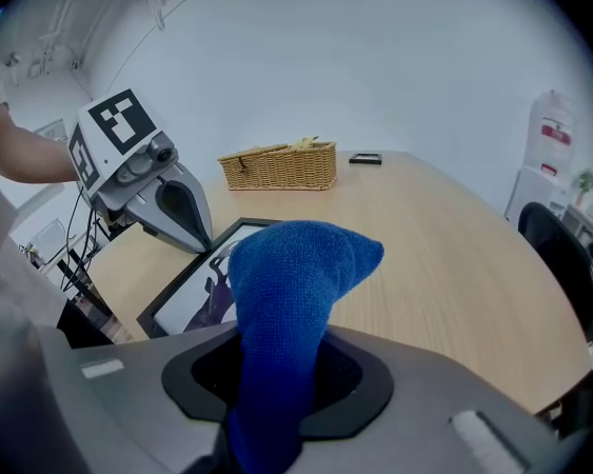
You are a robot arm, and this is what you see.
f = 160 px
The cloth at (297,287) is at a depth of 7 centimeters.
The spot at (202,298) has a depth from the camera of 13 centimeters.
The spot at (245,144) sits 92 centimeters from the camera.
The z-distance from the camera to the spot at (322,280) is 8 centimeters.
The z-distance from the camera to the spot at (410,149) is 71 centimeters.
